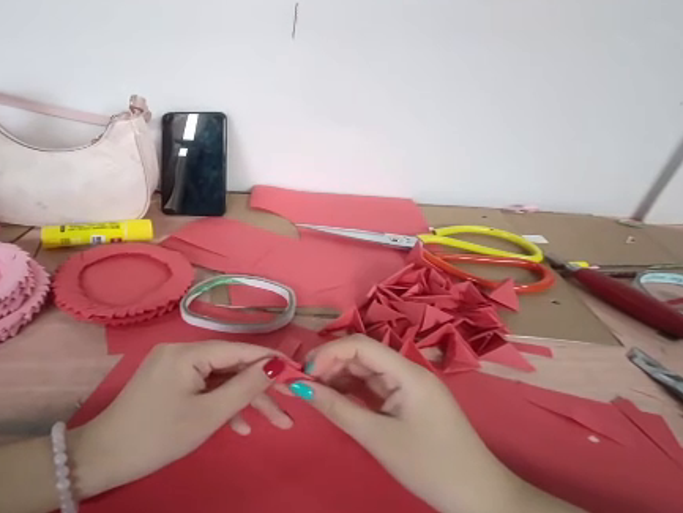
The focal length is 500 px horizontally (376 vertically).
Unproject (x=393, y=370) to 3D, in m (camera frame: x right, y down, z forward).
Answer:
(0.023, 0.078, 0.316)

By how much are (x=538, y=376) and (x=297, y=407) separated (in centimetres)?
20.0

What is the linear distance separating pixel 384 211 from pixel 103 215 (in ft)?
1.061

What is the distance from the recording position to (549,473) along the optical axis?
1.263 ft

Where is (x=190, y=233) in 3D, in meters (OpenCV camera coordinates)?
(-0.160, -0.029, 0.533)

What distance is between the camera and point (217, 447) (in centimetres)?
32.8

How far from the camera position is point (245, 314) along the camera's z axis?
441mm

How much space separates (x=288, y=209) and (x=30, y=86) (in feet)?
1.216

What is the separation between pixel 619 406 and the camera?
1.448 feet

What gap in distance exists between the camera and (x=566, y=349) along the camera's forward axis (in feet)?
1.587

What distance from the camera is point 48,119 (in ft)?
1.646

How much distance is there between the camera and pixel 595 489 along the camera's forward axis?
1.254 ft

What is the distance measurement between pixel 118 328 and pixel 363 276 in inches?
9.14

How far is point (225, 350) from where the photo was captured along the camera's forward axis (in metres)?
0.308

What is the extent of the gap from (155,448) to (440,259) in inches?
13.47

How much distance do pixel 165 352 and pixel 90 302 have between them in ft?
0.490

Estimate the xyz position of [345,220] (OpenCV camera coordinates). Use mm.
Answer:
(5, -54, 588)

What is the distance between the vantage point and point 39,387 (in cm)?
34.1
